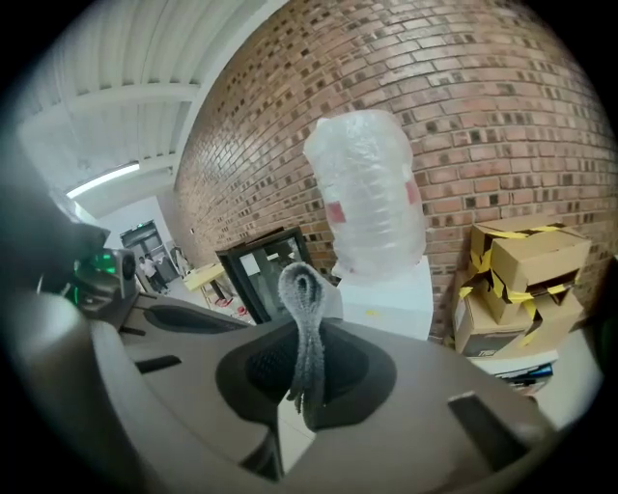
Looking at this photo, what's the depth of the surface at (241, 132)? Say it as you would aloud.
Seventy-two centimetres
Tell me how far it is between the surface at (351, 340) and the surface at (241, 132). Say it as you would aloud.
One hundred eight centimetres
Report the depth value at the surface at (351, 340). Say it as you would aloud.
Seven centimetres
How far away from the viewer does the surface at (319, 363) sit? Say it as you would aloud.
Nine centimetres
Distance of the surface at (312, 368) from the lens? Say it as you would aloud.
Nine centimetres
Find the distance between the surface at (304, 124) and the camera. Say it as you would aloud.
Fifty-two centimetres
